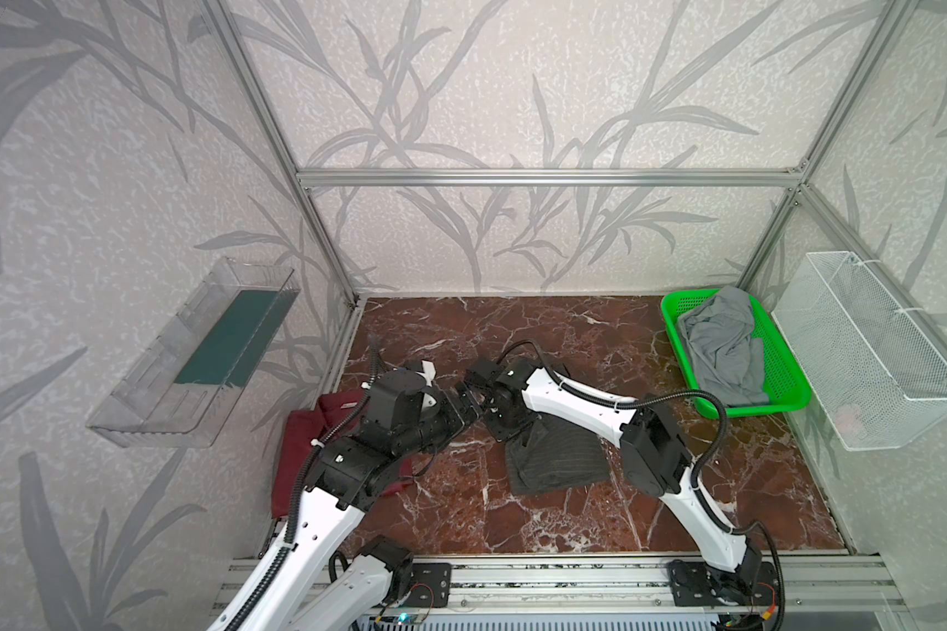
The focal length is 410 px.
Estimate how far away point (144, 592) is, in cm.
60.7
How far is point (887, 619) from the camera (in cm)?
72.6
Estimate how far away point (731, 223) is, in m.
1.107
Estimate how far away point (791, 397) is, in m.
0.967
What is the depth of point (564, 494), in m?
0.866
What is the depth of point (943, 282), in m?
0.673
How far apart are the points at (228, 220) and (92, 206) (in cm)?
25.3
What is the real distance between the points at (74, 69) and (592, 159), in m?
0.862
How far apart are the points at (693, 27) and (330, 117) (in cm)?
75.7
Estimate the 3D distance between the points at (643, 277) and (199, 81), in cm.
111.4
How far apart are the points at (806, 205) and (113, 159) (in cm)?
131.8
